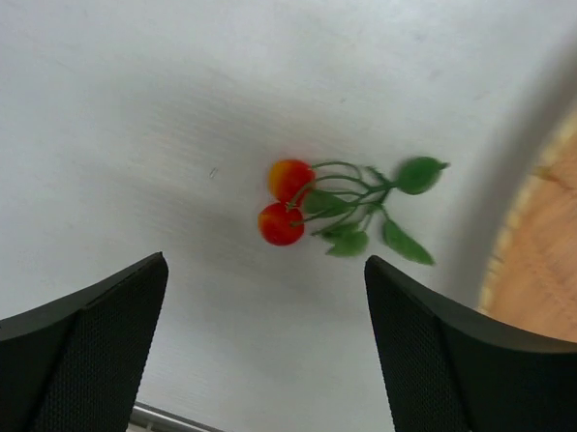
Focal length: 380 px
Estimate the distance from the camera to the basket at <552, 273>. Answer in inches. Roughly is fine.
8 inches

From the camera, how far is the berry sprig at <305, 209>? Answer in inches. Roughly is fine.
8 inches

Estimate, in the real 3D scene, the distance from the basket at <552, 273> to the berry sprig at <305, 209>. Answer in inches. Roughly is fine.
5 inches

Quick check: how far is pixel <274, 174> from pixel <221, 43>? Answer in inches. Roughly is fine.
3 inches

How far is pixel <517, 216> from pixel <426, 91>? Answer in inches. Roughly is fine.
3 inches

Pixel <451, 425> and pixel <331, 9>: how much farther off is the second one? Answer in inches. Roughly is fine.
4 inches

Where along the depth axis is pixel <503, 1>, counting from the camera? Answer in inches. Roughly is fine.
6 inches

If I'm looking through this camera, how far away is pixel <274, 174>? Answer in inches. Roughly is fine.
8 inches

